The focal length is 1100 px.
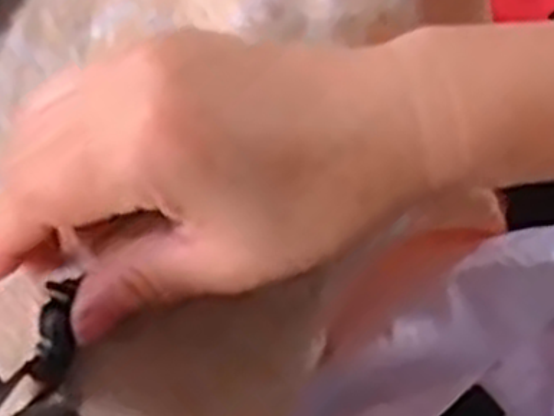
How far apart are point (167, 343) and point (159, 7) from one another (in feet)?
0.351

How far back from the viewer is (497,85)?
29.7cm

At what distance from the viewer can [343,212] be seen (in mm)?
289

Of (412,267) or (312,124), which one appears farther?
(412,267)

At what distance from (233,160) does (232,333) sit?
68 mm

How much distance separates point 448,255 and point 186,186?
266 millimetres

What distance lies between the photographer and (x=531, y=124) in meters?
0.293

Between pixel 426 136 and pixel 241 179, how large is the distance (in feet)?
0.169

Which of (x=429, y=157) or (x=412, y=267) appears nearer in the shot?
(x=429, y=157)

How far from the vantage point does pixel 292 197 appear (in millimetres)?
284

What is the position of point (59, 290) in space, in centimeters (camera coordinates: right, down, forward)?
(-6.1, 2.3, 31.8)

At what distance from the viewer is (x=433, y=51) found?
11.97 inches

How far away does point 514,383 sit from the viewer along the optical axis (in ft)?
2.797

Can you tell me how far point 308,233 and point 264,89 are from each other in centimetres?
3.9

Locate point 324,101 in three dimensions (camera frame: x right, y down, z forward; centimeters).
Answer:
(1.3, -2.8, 29.0)

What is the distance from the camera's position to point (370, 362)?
18.94 inches

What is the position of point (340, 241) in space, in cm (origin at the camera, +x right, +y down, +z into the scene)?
(1.7, 0.9, 29.0)

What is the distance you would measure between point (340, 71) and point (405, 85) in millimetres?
18

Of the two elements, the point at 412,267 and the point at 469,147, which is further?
the point at 412,267

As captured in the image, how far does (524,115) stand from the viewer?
29.3 cm

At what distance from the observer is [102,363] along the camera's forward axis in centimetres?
32.4
